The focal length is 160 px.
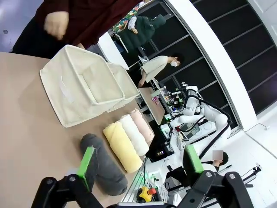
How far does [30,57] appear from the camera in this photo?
0.44 meters

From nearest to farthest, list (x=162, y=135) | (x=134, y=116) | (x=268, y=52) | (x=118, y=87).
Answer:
(x=118, y=87) < (x=134, y=116) < (x=162, y=135) < (x=268, y=52)

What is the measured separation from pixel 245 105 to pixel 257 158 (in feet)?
6.39

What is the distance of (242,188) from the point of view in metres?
0.07

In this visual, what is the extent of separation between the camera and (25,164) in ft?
0.88

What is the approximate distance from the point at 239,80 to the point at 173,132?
9.909 feet

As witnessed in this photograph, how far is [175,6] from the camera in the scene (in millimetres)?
4277

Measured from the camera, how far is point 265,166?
2271 millimetres

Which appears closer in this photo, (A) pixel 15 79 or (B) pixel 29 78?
(A) pixel 15 79

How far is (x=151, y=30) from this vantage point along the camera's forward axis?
8.563ft

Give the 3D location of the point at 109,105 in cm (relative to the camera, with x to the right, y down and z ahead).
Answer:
(-10.0, -0.5, 55.2)

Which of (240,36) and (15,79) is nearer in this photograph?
(15,79)

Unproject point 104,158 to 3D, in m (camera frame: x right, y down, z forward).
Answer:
(-0.100, 0.155, 0.450)

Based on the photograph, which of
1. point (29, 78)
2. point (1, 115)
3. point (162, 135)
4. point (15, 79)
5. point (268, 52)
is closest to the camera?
point (1, 115)

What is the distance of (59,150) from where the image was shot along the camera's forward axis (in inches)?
15.22

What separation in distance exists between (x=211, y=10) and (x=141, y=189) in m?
5.32

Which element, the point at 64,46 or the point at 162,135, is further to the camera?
the point at 162,135

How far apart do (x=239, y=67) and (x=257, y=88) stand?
945 mm

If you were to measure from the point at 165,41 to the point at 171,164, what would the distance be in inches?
172.35

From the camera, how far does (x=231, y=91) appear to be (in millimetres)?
4129

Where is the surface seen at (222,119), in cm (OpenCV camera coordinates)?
(60.2, 9.2, 100.9)

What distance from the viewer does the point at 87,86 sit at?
693 mm

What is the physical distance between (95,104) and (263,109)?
18.095 feet
